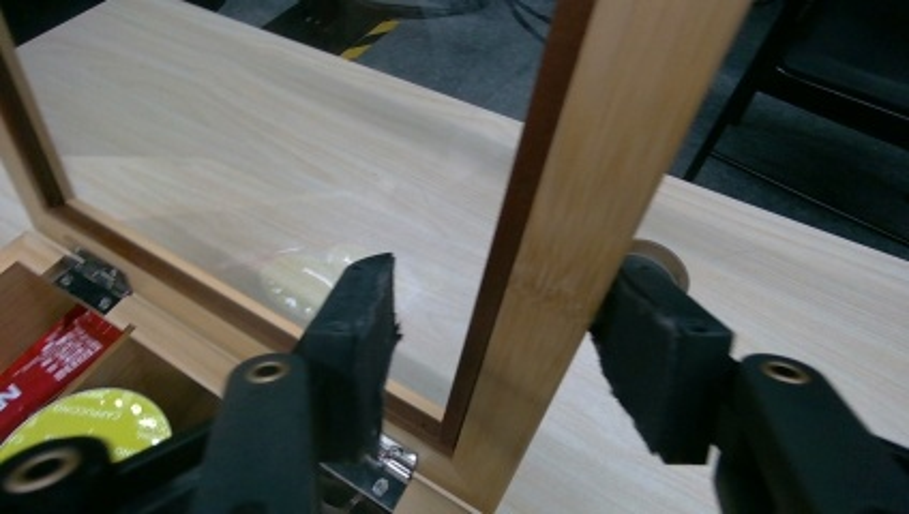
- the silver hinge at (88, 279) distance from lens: 0.191 m
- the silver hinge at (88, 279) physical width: 0.017 m
